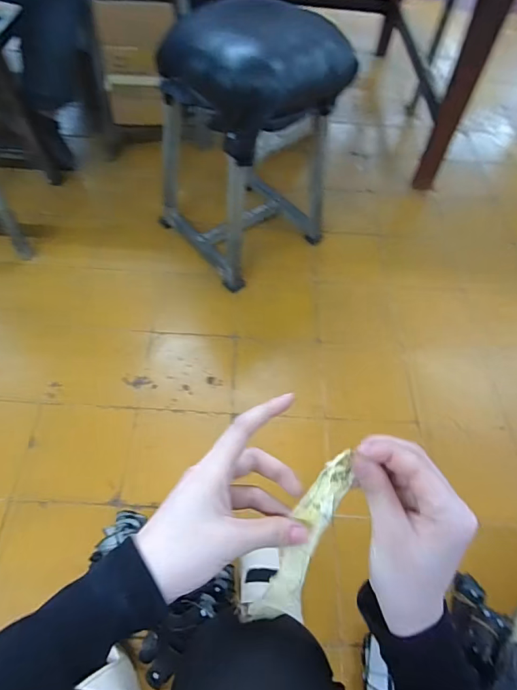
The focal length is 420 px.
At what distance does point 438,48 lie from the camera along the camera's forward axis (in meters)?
1.368

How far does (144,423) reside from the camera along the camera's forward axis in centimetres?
85.9

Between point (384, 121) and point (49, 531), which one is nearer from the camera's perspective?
point (49, 531)

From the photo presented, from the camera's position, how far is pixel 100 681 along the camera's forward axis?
57.2cm

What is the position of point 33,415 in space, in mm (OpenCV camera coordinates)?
(-449, 140, 829)

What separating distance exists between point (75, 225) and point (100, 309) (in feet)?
1.009

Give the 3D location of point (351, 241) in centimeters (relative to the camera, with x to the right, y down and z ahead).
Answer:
(25.8, -28.6, 119.0)

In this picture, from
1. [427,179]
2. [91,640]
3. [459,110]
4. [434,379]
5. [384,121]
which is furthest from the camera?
[384,121]

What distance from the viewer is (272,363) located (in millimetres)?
957

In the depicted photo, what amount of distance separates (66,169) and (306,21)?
0.760m

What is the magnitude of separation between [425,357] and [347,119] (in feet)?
3.433

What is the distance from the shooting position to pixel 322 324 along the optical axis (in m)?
1.046

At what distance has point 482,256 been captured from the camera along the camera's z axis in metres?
1.276

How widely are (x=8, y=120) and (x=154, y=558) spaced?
1.261m

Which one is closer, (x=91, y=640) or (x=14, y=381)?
(x=91, y=640)

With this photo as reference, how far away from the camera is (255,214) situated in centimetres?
118.9

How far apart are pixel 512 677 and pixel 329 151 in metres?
1.600

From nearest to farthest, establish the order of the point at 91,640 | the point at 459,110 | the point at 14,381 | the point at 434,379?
the point at 91,640 → the point at 14,381 → the point at 434,379 → the point at 459,110

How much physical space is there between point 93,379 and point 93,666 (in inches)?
28.09

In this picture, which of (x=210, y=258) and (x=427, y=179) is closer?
(x=210, y=258)

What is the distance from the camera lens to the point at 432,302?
107.7cm

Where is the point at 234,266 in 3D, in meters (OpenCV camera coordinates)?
(-0.058, -0.191, 1.033)

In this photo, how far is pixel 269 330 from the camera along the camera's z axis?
1.043 metres
